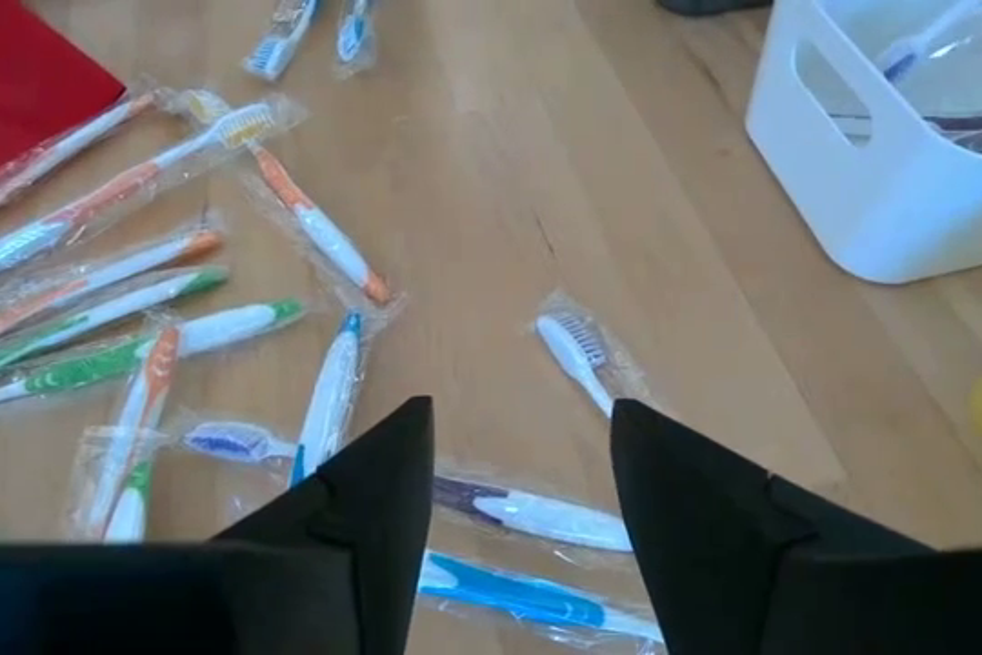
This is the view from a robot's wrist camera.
TCP correction for the white bin at x=919, y=208 (mm; positive means left and down) ... [-151, -21]
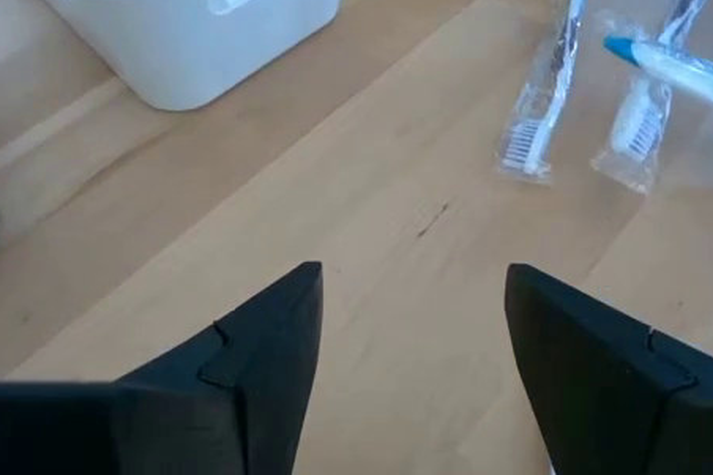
TCP correction for the white bin at x=183, y=43 (mm; count left and down as positive) ... [85, -43]
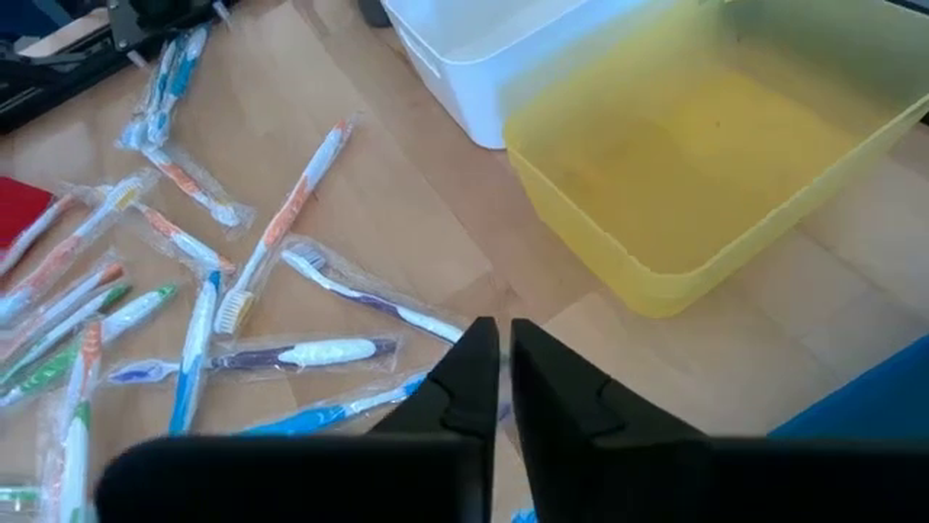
TCP correction for the blue-bristled toothbrush at x=311, y=420 (mm; positive means left and down) ... [92, 114]
